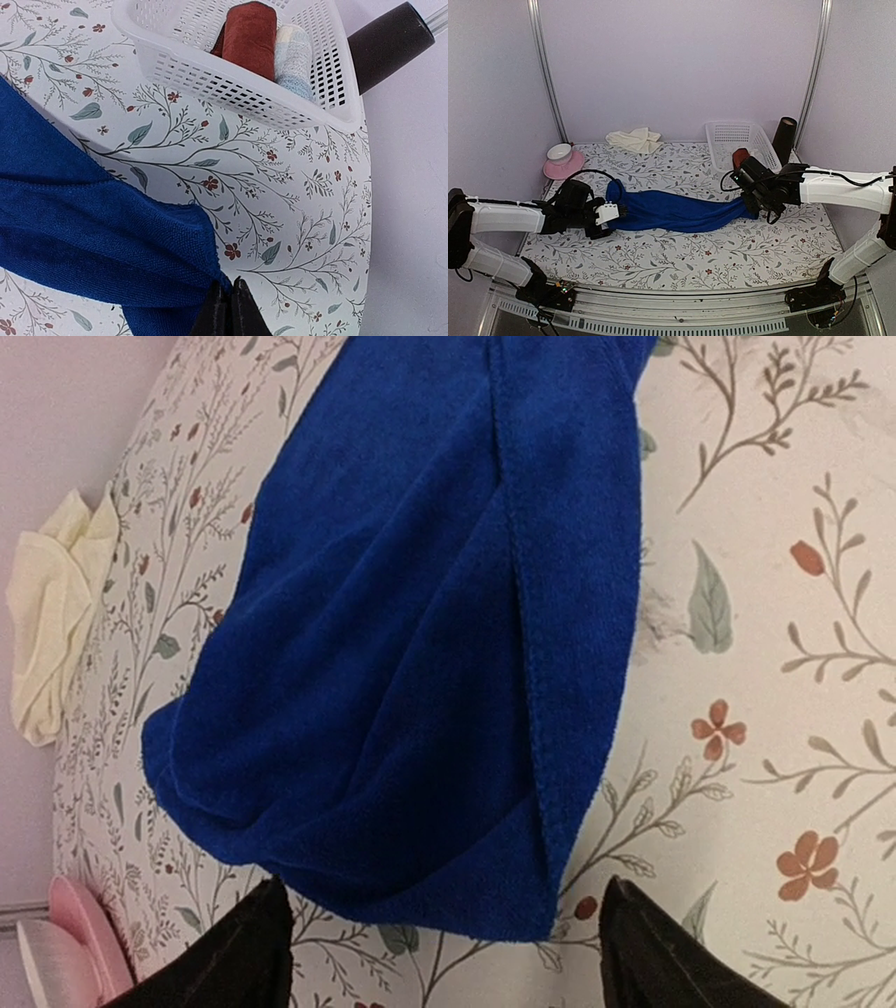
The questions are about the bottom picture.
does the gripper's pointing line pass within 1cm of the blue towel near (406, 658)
no
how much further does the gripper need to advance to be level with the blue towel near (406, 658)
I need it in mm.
77mm
